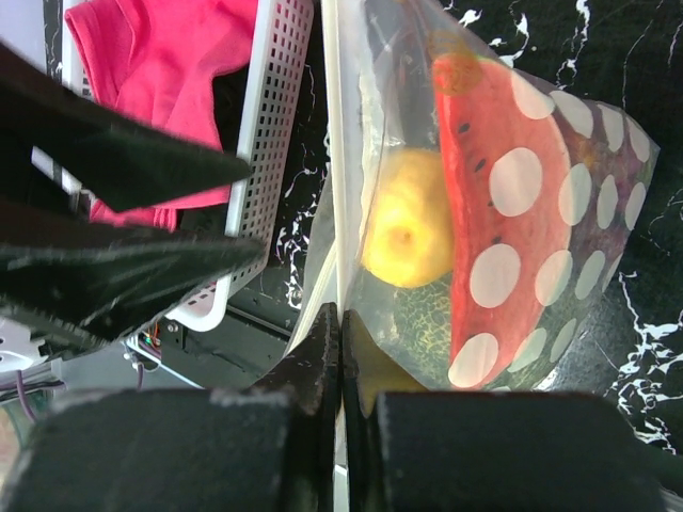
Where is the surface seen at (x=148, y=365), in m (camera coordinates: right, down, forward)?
(-0.297, 0.158, 0.627)

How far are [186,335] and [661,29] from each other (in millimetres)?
570

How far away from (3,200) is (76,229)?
0.068 ft

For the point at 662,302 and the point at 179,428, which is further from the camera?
the point at 662,302

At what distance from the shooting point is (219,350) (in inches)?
20.99

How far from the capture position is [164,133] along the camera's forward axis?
18.5 centimetres

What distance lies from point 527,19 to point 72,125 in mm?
301

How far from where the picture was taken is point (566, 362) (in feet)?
1.071

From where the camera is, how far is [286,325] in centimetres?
47.5

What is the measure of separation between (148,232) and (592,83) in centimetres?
29.8

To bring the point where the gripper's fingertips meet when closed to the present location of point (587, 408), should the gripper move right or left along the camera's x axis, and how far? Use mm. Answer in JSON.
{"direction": "right", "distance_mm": 21}

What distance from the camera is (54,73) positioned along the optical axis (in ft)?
2.037

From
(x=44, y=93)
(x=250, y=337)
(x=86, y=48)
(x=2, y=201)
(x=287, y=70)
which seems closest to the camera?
(x=2, y=201)

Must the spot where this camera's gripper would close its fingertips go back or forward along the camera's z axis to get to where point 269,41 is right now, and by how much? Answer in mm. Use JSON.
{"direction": "forward", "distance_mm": 156}

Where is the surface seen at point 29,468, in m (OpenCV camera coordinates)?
(-0.023, 0.015, 0.031)

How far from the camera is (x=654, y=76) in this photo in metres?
0.268

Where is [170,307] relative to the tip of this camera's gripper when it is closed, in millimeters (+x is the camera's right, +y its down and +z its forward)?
(-76, 2, 36)

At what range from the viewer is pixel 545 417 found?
1.29 inches

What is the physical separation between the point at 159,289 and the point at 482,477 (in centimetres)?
17.7

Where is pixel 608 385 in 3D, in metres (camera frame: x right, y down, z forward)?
(0.200, 0.095, 0.314)

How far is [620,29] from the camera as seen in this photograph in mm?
273

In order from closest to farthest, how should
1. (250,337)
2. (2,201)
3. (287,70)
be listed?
(2,201) → (287,70) → (250,337)

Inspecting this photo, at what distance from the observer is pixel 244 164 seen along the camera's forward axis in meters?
0.209

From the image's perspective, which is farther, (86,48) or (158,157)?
(86,48)

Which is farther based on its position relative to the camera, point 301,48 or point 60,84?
point 301,48

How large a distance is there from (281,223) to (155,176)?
25.2 cm

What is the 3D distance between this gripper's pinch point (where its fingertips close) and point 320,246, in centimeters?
27.9
